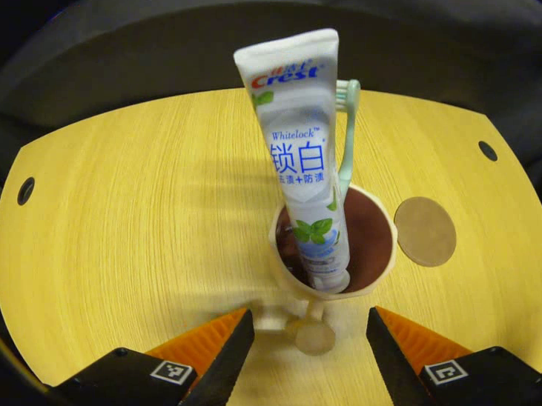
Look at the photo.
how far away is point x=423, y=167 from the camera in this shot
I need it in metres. 0.272 metres
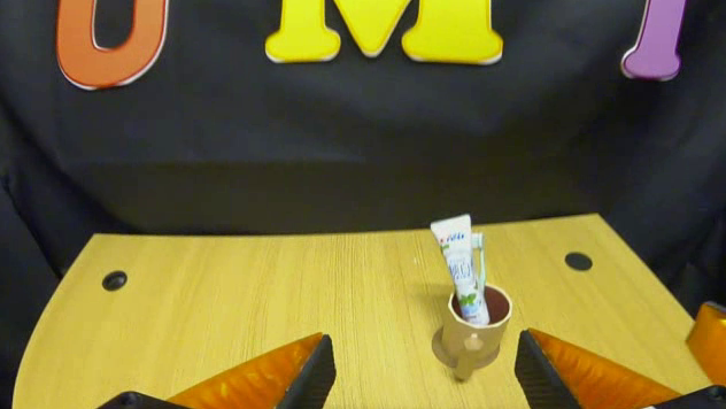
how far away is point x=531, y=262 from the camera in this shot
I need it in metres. 0.420 metres
